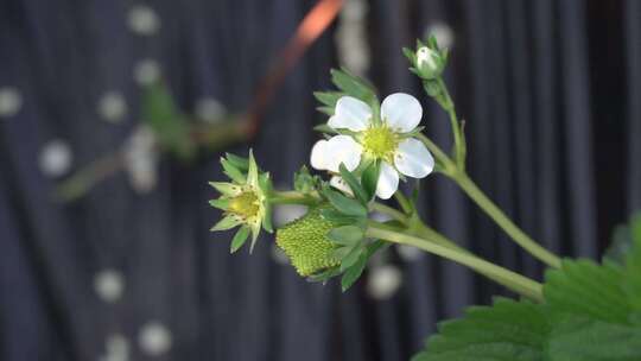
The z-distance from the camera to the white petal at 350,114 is 12.3 inches.
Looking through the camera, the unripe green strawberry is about 11.4 inches away.
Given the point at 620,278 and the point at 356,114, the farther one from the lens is the point at 356,114.
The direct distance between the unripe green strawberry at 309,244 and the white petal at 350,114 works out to 1.5 inches.
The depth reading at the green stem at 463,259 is 11.3 inches.
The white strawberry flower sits 12.3 inches from the camera.
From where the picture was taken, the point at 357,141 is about 12.3 inches away.
